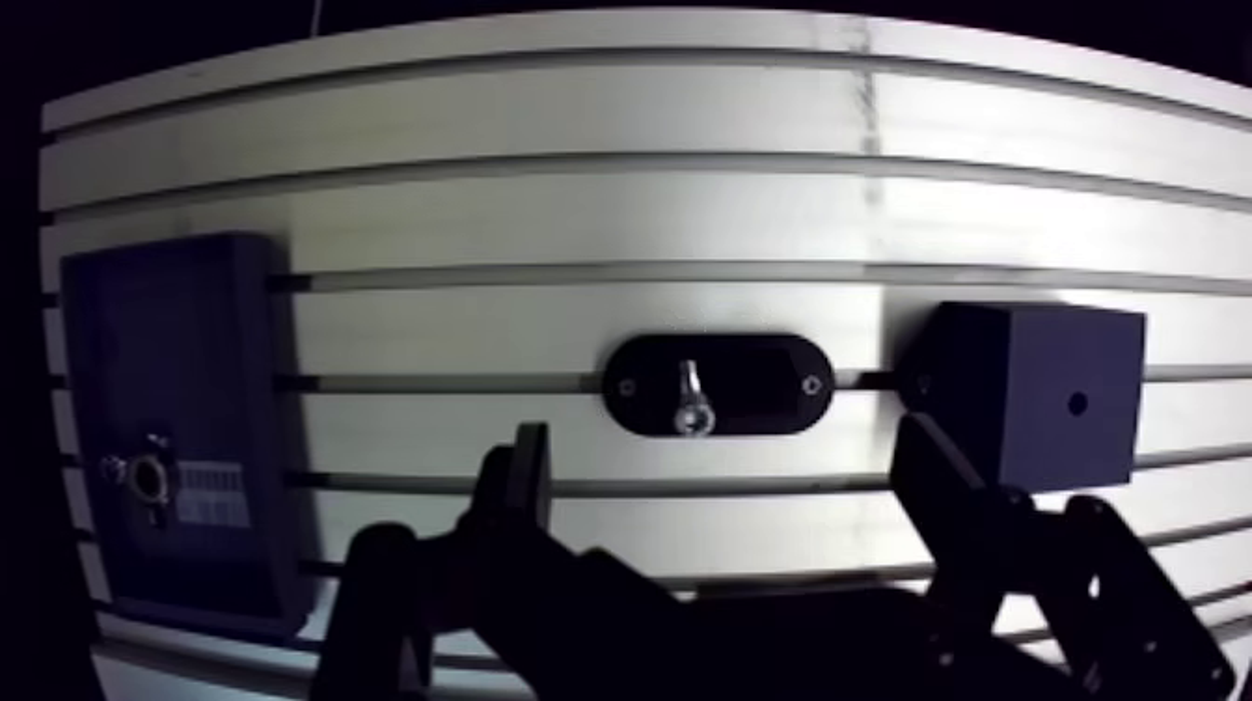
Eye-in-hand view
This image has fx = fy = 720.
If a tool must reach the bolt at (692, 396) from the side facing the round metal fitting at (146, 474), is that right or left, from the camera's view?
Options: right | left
left
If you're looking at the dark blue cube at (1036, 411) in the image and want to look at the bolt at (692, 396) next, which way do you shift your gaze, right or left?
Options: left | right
left
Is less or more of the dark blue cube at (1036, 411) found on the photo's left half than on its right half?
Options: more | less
less
